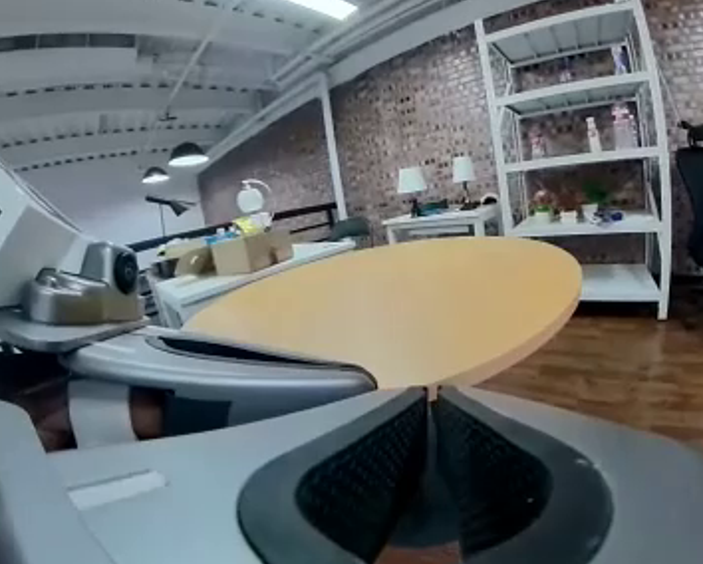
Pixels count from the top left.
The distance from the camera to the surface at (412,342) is 17.1 in.
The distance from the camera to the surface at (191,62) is 99.0 in.
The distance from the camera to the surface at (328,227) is 154.3 in.
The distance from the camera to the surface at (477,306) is 19.3 in.
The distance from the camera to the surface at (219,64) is 122.7 in.
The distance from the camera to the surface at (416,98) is 101.9 in.
